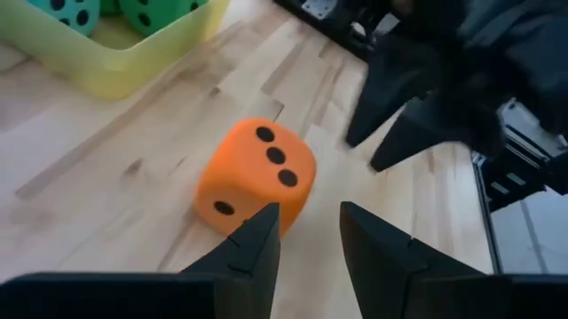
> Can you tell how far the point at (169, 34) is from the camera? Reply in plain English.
The distance between the lens and the point at (169, 34) is 29.2 cm.
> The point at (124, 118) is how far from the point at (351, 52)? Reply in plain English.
The direct distance between the point at (351, 52) and the point at (124, 118) works out to 47.0 cm.
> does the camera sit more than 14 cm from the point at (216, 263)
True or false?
false
